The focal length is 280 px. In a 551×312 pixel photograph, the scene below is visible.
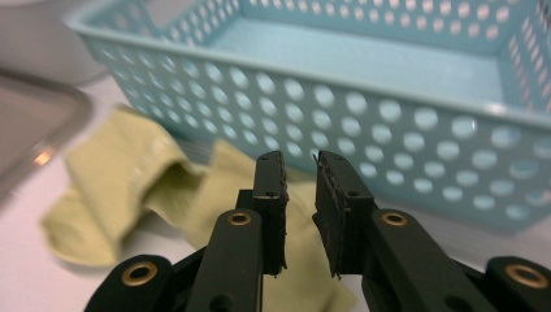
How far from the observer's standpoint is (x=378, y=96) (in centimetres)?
12.1

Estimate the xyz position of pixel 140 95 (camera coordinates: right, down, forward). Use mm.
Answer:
(-92, -42, 194)

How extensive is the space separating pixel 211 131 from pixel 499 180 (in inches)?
6.44

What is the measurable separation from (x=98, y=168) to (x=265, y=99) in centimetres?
11.1

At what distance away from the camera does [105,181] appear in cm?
16.6

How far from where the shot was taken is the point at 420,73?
252 mm

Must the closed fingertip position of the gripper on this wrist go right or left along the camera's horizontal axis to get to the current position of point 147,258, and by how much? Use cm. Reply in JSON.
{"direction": "left", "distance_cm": 3.6}

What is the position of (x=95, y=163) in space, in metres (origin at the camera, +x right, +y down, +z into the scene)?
(-0.110, 0.004, 0.172)

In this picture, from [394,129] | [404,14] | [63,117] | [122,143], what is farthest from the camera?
[404,14]

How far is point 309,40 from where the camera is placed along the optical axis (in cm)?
29.2

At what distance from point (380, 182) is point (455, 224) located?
0.05m

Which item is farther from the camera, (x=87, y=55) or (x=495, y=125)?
(x=87, y=55)

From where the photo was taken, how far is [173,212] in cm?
16.0

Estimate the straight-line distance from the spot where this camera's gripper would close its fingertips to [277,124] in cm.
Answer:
5.4

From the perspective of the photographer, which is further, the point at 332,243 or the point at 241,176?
the point at 241,176

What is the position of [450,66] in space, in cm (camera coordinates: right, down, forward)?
(16.0, -8.1, 25.6)

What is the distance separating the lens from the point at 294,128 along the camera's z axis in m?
0.16

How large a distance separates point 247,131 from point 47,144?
16.3 cm

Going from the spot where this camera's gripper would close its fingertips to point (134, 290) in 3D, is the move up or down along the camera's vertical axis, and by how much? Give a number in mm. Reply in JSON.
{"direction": "down", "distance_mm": 18}

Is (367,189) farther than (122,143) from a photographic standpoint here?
No

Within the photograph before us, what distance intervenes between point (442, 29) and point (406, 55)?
39mm

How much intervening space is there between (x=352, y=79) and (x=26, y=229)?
207mm

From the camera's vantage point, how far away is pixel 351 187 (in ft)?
0.26

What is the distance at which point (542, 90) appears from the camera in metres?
0.19

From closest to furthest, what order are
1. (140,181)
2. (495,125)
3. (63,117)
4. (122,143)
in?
(495,125), (140,181), (122,143), (63,117)

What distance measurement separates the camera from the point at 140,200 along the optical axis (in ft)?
0.50

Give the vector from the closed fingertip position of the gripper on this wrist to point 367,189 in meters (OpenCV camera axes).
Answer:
(0.017, 0.003, -0.034)
